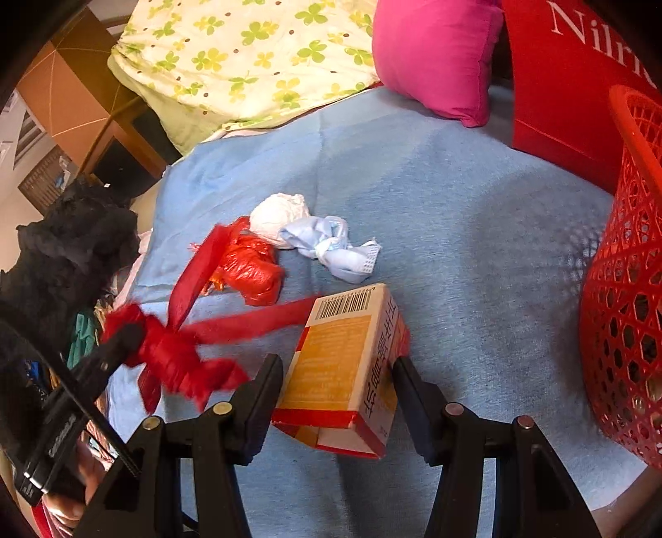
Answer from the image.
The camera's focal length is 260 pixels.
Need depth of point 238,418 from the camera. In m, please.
0.074 metres.
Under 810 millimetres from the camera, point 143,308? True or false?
True.
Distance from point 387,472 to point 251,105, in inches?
34.7 inches.
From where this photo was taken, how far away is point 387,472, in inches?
4.9 inches.
